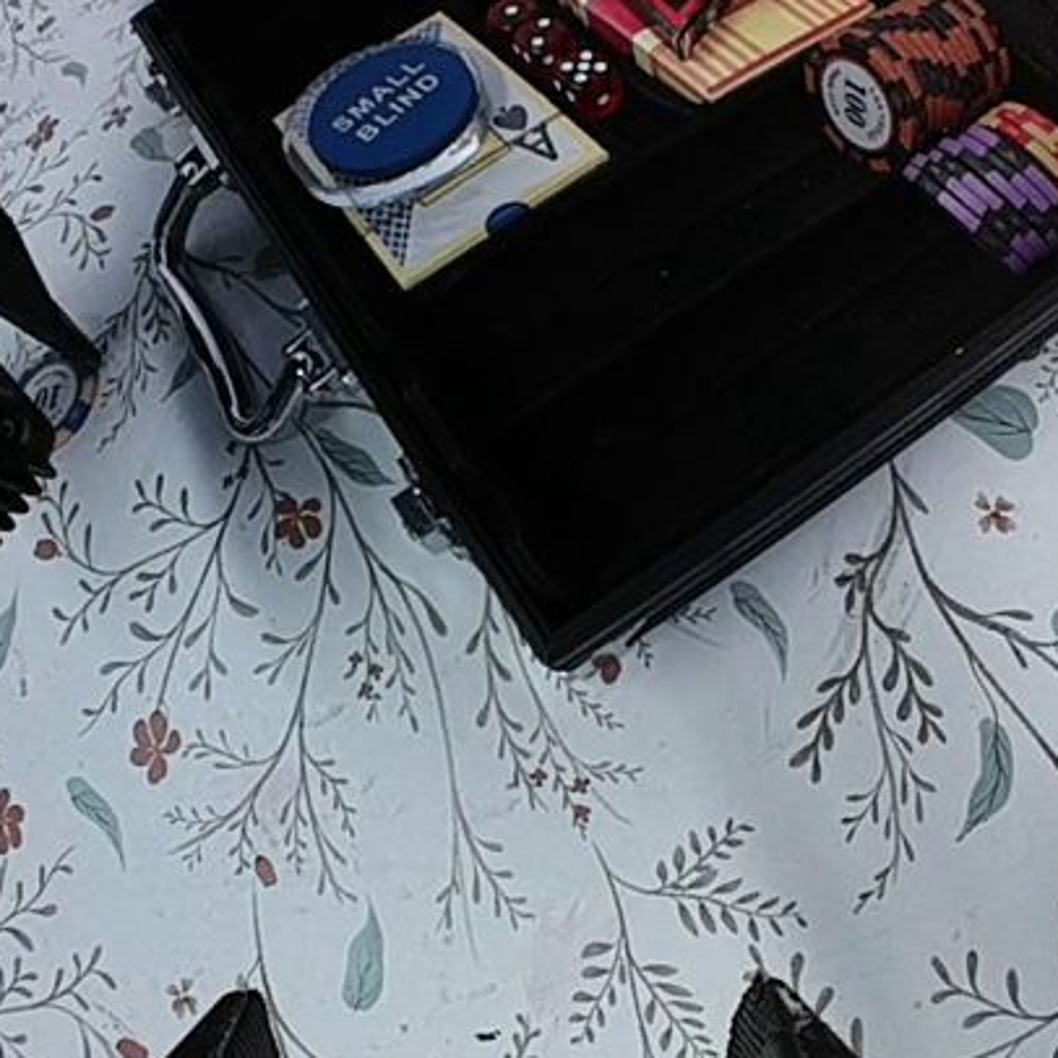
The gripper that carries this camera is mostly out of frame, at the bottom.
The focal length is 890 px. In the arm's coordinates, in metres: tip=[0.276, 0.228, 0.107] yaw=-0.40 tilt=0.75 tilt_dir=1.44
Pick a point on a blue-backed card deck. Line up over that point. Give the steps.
Blue-backed card deck: pixel (535, 152)
Where the gripper would land: (610, 930)
Offset right in the picture ≈ -0.004 m
Offset up in the picture ≈ 0.193 m
Picture right, in the arm's axes = (cos(yaw), sin(yaw)) = (cos(-0.40), sin(-0.40)) = (0.921, -0.389)
Picture up, in the arm's axes = (-sin(yaw), cos(yaw)) = (0.389, 0.921)
Move = offset right × picture right + offset up × picture up = -0.004 × (0.921, -0.389) + 0.193 × (0.389, 0.921) = (0.071, 0.179) m
New position = tip + move = (0.276, 0.228) + (0.071, 0.179) = (0.347, 0.407) m
Length of the move = √(0.071² + 0.179²) = 0.193 m
Lined up to begin with (within 0.02 m)? 0.193 ≥ 0.02, so no
